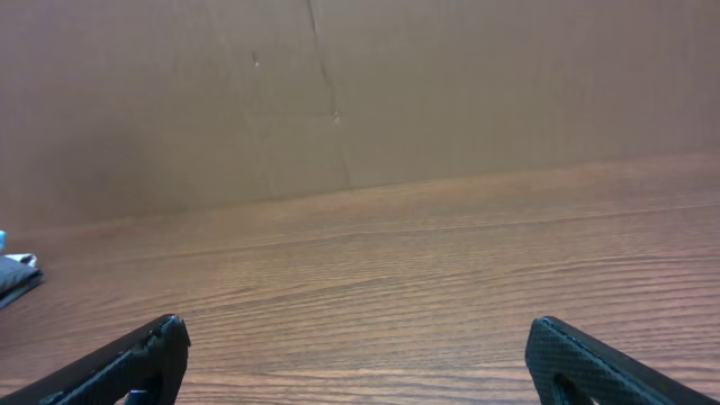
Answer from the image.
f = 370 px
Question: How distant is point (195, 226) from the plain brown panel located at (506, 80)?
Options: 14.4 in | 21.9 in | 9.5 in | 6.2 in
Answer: 21.9 in

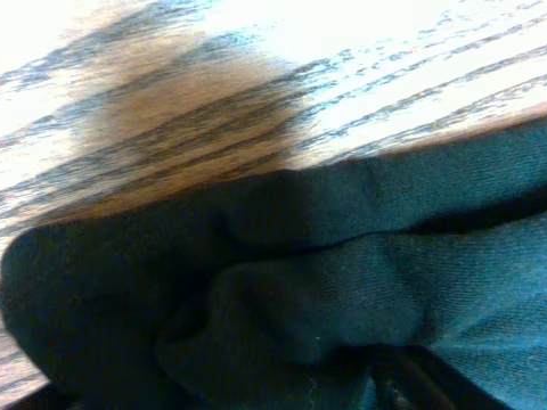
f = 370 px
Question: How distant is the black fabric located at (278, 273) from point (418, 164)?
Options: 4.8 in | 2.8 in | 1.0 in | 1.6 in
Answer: 1.6 in

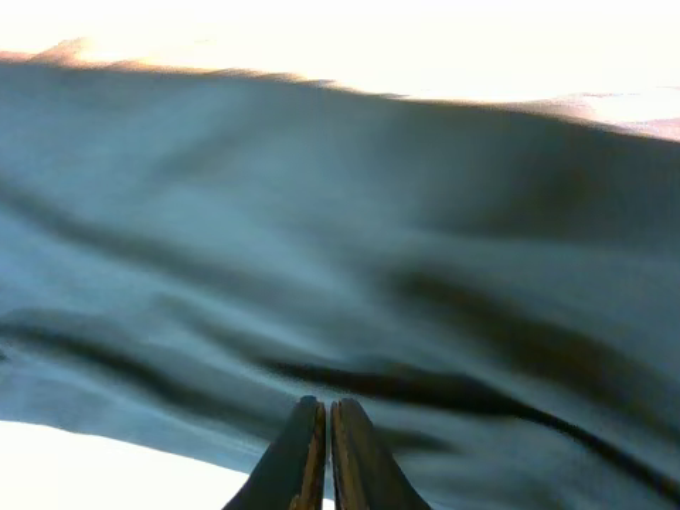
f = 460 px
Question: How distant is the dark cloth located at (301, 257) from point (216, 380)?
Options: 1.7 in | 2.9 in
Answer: 2.9 in

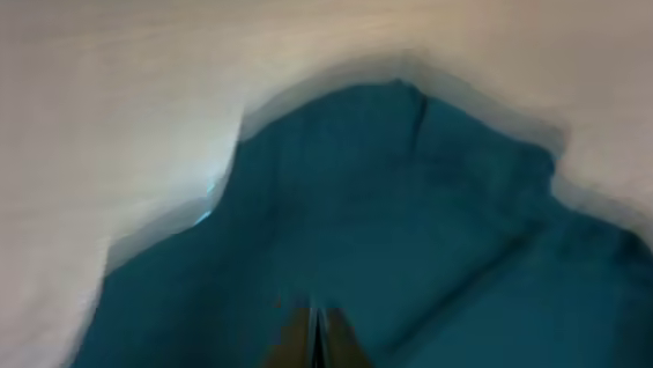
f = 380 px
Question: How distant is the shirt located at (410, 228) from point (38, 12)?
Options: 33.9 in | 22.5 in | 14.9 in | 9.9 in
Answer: 14.9 in

